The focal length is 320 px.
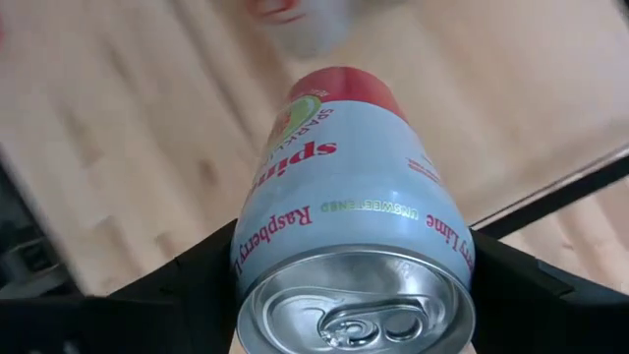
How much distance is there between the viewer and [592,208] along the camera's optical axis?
346 mm

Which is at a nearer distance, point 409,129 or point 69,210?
point 409,129

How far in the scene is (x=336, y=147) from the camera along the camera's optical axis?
0.085 m

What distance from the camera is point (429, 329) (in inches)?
3.06

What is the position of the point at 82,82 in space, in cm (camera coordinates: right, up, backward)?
(-31.2, 12.6, -41.4)

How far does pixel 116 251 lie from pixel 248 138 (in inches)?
9.67

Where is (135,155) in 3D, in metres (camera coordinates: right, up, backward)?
(-0.242, 0.029, -0.414)

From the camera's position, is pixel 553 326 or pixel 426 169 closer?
pixel 553 326

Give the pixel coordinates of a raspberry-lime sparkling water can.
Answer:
(356, 221)

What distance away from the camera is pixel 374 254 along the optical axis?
0.212ft

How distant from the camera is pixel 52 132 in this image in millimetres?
427

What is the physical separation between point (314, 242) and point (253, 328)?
0.099ft

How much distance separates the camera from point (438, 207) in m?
0.075

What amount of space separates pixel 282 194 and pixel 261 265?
0.017 m

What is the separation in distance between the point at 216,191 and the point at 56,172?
0.766 feet

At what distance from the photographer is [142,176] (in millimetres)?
416

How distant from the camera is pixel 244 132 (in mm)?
391

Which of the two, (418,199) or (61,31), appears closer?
(418,199)
